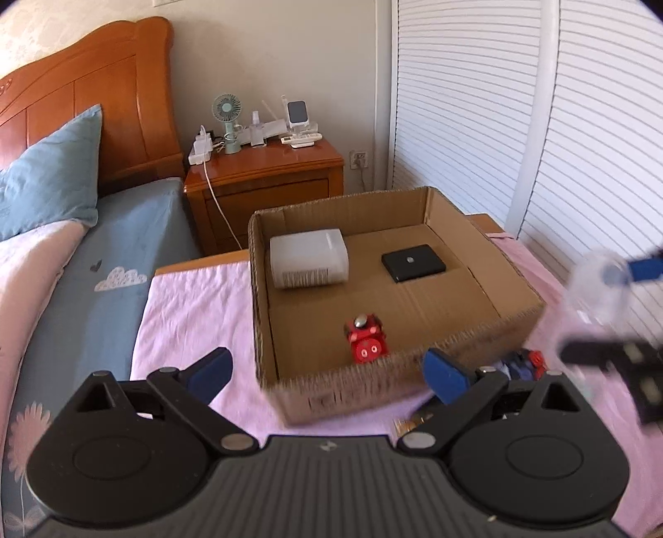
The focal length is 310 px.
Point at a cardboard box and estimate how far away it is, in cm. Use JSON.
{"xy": [477, 311], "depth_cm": 30.3}
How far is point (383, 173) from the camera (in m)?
1.33
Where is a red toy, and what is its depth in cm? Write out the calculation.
Pixel: (364, 335)
Edge pixels: (350, 344), (383, 331)
Apparent size = √((383 - 350)² + (344 - 331)²) = 35 px
Actual size ≈ 2.8 cm
Depth = focal length × actual size / apparent size = 310 × 2.8 / 35 = 24.8 cm
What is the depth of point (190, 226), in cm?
85.8
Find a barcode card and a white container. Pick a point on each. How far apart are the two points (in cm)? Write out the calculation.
Barcode card: pixel (314, 277), depth ≈ 33.0 cm
White container: pixel (307, 258), depth ≈ 32.5 cm
Difference in the image plane ≈ 2.1 cm
Depth difference = 33.0 - 32.5 = 0.5 cm
Straight-line distance = √(difference in the image plane² + depth difference²) = √(2.1² + 0.5²) = 2.2 cm
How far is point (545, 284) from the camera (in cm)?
34.2
